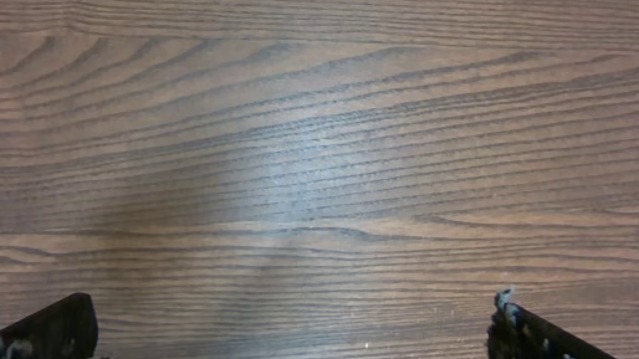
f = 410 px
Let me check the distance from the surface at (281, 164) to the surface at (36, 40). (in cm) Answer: That's roughly 17.0 cm.
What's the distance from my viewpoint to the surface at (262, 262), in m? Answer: Maybe 0.260 m.
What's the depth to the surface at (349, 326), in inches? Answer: 10.6 in or so.
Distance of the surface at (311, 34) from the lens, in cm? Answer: The depth is 27.6 cm.
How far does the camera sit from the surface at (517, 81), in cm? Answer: Somewhere near 30.6 cm.
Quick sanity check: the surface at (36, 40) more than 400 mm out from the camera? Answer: nope
